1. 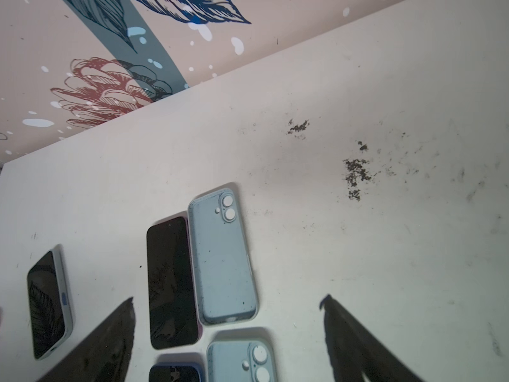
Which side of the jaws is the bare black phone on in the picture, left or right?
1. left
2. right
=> 1
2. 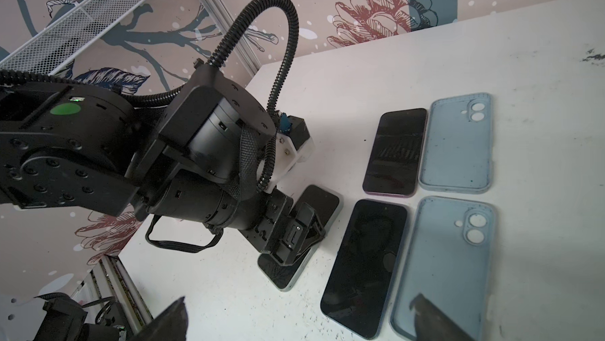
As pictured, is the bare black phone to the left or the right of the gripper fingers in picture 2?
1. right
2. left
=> 1
